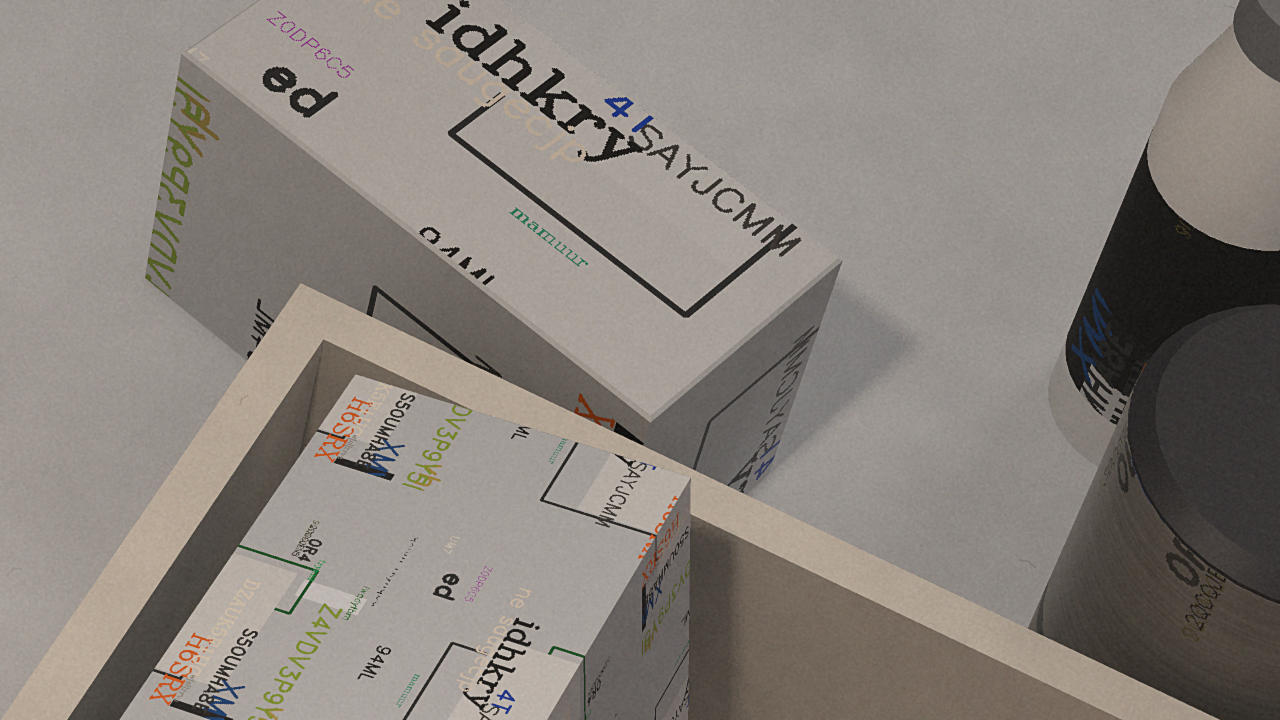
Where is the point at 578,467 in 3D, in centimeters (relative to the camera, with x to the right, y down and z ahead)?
(-1.1, 2.0, 82.7)

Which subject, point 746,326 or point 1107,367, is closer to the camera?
point 746,326

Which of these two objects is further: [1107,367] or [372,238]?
[1107,367]

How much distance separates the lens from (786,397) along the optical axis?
94.6cm

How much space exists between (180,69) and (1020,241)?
21.1 cm

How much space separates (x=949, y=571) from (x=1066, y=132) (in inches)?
5.31

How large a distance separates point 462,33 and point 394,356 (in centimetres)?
8.9

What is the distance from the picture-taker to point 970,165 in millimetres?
1040

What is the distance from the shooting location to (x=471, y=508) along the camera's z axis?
820mm

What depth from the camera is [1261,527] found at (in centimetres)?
84.5

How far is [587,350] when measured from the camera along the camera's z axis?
889 millimetres

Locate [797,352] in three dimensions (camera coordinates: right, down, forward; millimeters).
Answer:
(32, -2, 932)

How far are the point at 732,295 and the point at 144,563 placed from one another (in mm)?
139

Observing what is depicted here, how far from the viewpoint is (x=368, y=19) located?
3.060 feet

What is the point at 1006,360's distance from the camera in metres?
1.005

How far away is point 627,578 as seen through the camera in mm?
807

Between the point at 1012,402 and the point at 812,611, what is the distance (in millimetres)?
141

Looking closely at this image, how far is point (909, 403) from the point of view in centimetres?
99.2

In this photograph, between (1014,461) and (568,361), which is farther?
(1014,461)

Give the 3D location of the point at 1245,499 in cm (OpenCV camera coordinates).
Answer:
(11.3, 2.6, 84.8)

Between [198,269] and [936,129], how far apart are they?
0.612 ft
